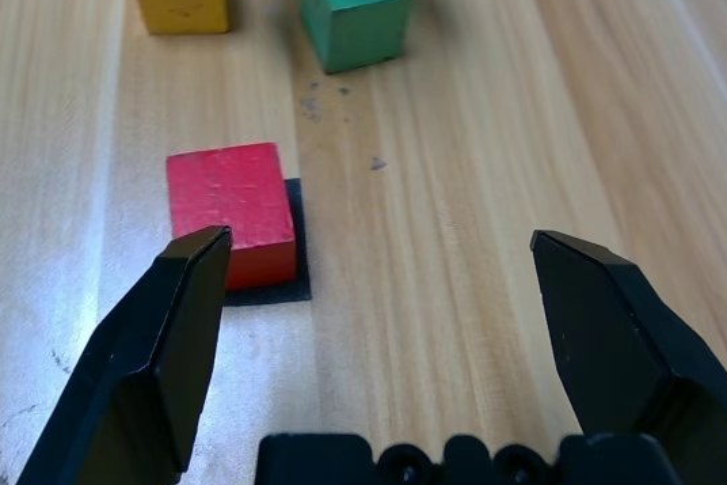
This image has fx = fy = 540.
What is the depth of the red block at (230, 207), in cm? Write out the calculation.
True size: about 5.1 cm
Opposite edges: (222, 148), (241, 288)
Size in pixels = sqrt((241 - 222)^2 + (288 - 148)^2) = 141 px
Depth = focal length * true size / size in pixels = 540 * 5.1 / 141 = 19.5 cm
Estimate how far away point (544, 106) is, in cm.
25.4
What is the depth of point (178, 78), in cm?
23.8
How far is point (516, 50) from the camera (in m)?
0.268
